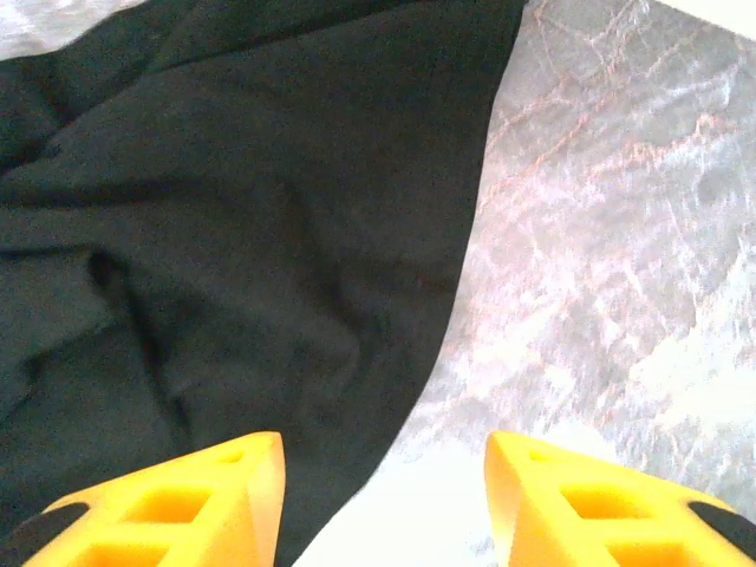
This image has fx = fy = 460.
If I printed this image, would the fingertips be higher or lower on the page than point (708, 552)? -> Higher.
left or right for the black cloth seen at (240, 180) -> Left.
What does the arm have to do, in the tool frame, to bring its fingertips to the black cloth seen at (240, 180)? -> 5.2 cm left, 3.2 cm up and 9.6 cm forward.
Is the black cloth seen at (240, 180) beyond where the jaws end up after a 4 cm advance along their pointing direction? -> Yes.
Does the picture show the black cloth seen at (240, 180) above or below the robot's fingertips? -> Above.
